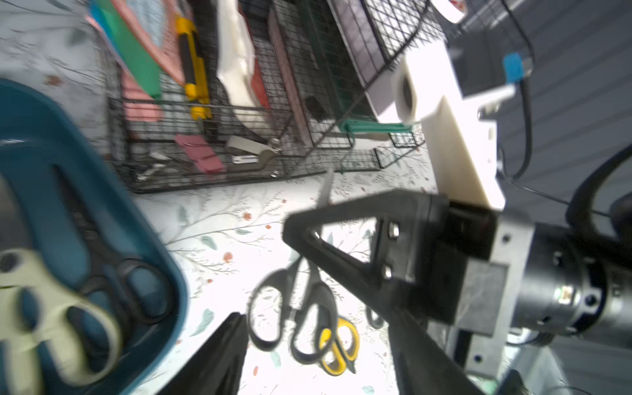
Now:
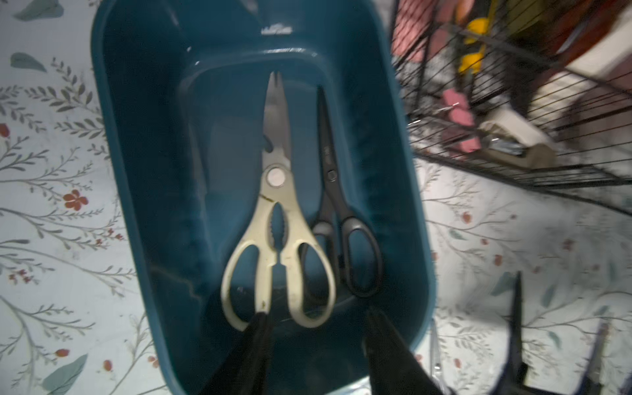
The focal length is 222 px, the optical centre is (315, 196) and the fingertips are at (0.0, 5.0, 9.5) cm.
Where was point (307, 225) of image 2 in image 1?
[68, 289]
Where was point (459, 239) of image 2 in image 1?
[247, 233]
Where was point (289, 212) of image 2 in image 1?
[38, 288]
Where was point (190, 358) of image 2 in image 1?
out of view
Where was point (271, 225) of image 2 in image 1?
[20, 309]
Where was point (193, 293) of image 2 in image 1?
out of view
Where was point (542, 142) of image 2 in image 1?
[265, 148]
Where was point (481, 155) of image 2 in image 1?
[231, 171]
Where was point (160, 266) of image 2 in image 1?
out of view
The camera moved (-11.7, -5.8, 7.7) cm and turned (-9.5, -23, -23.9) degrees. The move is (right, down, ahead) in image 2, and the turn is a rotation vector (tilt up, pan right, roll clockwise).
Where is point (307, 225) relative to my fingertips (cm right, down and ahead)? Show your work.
Same point in image 1: (68, 289)
Lens distortion: small
Without the rotation = (68, 289) rotated by (9.5, 23, 23.9) degrees = (208, 169)
Parallax in x = 208 - 307 = -99 px
Pixels from centre = 208 - 315 = -107 px
Depth = (focal length · move right - pixels from centre · move ahead) / parallax = (222 · (-11.7) - (-107) · 7.7) / (-99) = (-2597.4 - (-823.9)) / (-99) = -1773.5 / (-99) = 17.9 cm
Right of the camera ≈ -0.7 cm
Down from the camera ≈ 2.2 cm
Offset = (right, down, depth) - fingertips = (-0.7, 2.2, 17.9) - (0.0, 5.0, 9.5) = (-0.7, -2.8, 8.4) cm
Is that point where the fingertips would close? no
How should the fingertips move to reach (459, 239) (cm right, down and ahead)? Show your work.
Same point in image 1: (247, 233)
Lens distortion: small
Without the rotation = (247, 233) rotated by (9.5, 23, 23.9) degrees = (335, 185)
Parallax in x = 335 - 459 = -124 px
Pixels from centre = 335 - 315 = 20 px
Depth = (focal length · move right - pixels from centre · move ahead) / parallax = (222 · (-11.7) - 20 · 7.7) / (-124) = (-2597.4 - 154) / (-124) = -2751.4 / (-124) = 22.2 cm
Right of the camera ≈ 14.5 cm
Down from the camera ≈ 4.0 cm
Offset = (right, down, depth) - fingertips = (14.5, 4.0, 22.2) - (0.0, 5.0, 9.5) = (14.5, -1.0, 12.7) cm
Is that point where the fingertips would close? no
